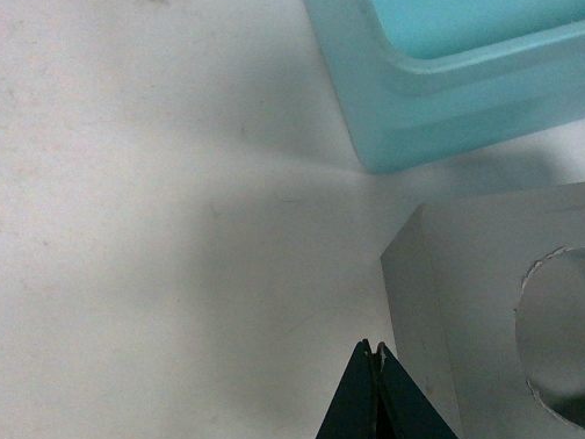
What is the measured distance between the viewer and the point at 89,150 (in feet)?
0.754

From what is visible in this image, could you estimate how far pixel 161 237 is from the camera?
21.7 centimetres

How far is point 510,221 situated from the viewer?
0.129 metres

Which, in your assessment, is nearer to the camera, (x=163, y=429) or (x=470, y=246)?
(x=470, y=246)

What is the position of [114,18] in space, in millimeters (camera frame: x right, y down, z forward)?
(-91, -103, 248)

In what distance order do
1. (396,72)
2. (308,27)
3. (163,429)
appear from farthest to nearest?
(308,27)
(163,429)
(396,72)

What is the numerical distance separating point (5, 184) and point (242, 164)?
0.112 meters

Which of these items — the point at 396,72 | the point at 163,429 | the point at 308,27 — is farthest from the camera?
the point at 308,27

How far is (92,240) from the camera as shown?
0.218m

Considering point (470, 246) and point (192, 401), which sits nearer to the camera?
point (470, 246)

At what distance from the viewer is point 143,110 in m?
0.234

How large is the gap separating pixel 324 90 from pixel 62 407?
18.8 centimetres

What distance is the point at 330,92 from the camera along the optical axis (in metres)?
0.233

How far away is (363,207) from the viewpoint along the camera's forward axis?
0.713 ft

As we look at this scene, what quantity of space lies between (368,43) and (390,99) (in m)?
0.018

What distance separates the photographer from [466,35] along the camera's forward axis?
239 mm

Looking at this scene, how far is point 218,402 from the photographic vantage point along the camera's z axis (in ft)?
0.648

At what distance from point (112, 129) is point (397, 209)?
0.143 m

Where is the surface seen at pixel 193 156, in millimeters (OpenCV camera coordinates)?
(-47, -30, 227)

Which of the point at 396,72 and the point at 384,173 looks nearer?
the point at 396,72

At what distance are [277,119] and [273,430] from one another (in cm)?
14.4

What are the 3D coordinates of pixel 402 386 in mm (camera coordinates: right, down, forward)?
(20, 30, 81)
